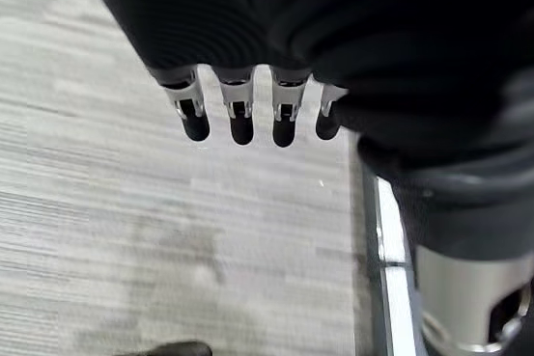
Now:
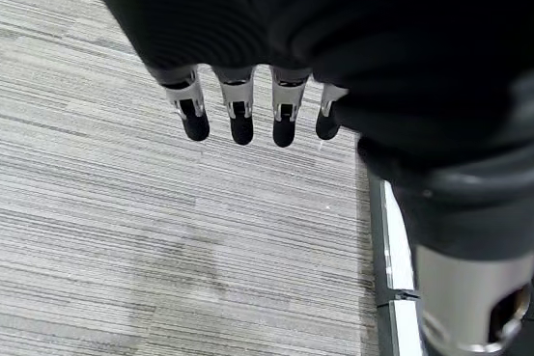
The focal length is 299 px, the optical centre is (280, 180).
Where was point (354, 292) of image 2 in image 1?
[348, 265]
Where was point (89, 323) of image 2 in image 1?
[89, 300]
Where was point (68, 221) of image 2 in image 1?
[63, 202]
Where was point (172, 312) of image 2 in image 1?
[171, 287]
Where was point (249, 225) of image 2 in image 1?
[245, 204]
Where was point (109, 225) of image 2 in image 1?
[105, 205]
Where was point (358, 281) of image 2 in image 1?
[351, 254]
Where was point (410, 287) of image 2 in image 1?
[401, 259]
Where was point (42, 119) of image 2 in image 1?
[30, 99]
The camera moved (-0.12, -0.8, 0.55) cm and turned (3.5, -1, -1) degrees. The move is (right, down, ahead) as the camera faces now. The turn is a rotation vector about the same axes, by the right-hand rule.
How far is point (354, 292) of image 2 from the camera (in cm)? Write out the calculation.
Same point in image 1: (348, 265)
Lens distortion: small
Without the rotation = (348, 265) rotated by (-3.5, 1, 1) degrees = (353, 287)
Shift in y = 287 - 292 = -5 px, too small to triangulate
Estimated depth ~ 66.7 cm
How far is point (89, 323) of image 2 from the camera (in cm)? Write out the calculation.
Same point in image 1: (89, 300)
Lens distortion: small
Without the rotation = (89, 300) rotated by (-3.5, 1, 1) degrees = (89, 317)
Shift in y = 317 - 323 = -6 px, too small to triangulate
Estimated depth ~ 52.8 cm
